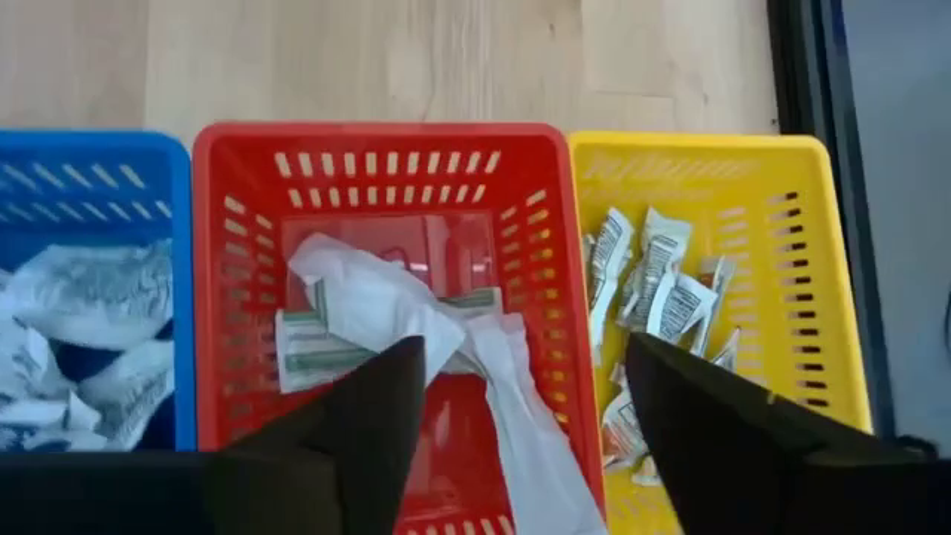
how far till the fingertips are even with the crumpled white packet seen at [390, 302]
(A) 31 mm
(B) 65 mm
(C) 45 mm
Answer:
B
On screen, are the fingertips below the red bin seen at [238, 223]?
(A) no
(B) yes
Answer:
B
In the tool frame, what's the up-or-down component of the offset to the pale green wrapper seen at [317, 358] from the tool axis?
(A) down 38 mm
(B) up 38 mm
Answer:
A
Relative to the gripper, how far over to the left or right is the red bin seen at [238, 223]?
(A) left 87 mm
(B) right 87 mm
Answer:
A
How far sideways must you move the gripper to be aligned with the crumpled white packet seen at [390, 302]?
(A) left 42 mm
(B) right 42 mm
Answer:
A
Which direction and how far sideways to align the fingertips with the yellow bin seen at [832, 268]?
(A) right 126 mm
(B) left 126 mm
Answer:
A
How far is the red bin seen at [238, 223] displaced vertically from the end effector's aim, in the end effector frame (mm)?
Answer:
up 16 mm
